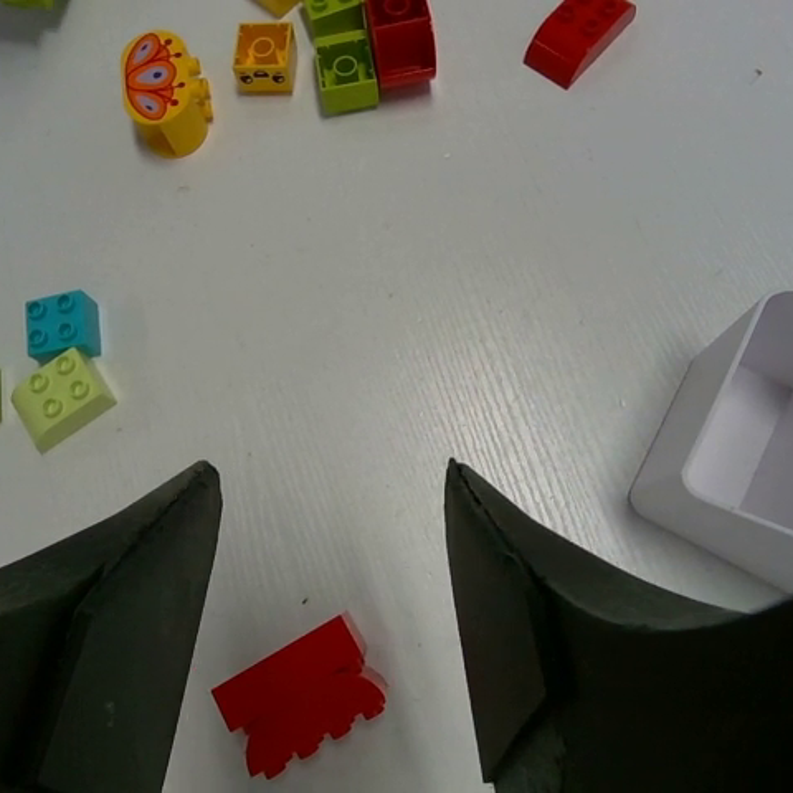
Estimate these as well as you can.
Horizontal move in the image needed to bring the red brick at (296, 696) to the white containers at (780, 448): right.
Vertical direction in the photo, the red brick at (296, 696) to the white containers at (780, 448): up.
